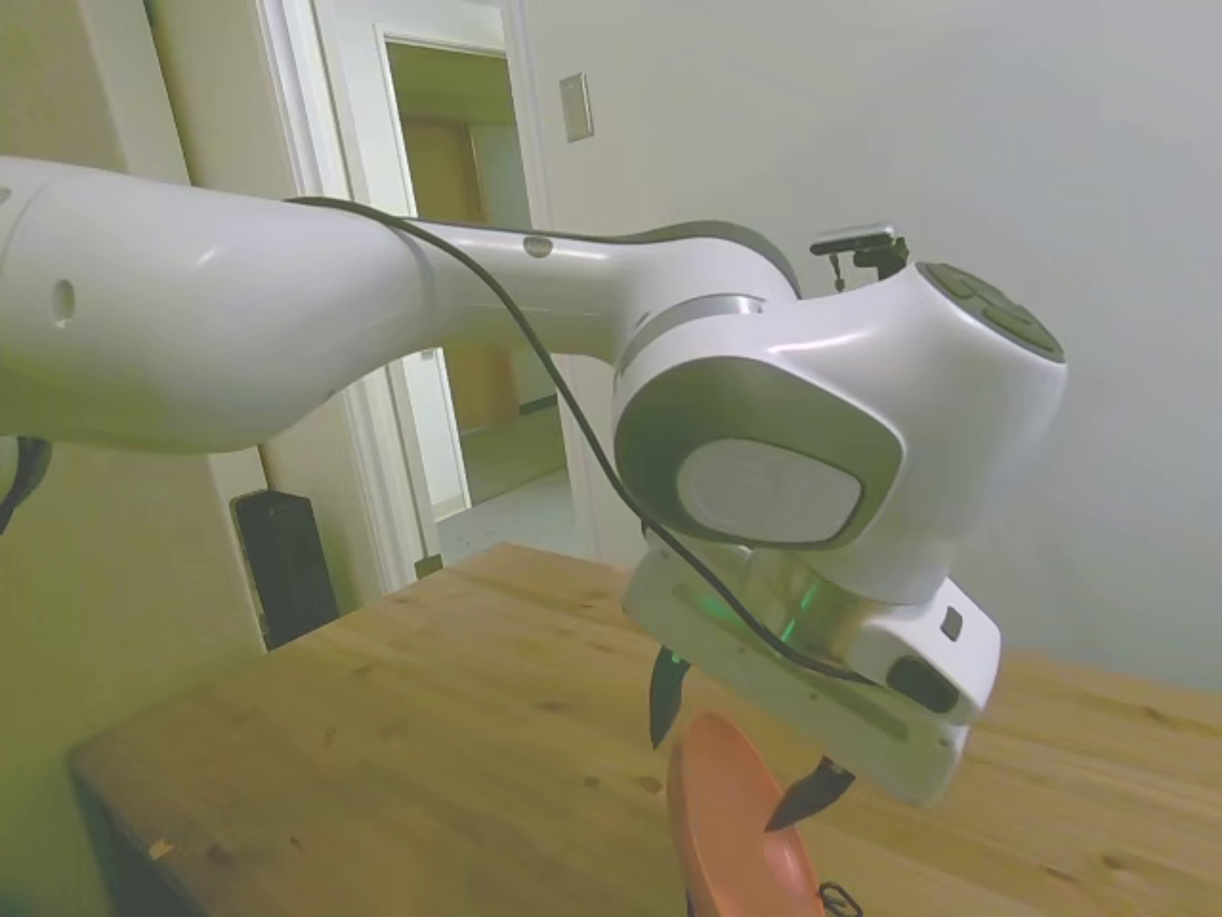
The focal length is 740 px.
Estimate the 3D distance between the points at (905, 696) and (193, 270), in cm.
35.5
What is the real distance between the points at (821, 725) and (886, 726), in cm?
3.6
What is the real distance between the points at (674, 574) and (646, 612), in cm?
3.9
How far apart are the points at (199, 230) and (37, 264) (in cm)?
5.1
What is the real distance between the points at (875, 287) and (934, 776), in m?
0.248
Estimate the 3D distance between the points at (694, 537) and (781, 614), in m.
0.069
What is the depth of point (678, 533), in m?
0.414
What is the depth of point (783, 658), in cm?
40.4
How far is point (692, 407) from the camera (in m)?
0.277
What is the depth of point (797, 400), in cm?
27.4
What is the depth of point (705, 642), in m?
0.430
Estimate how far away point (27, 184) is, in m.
0.261
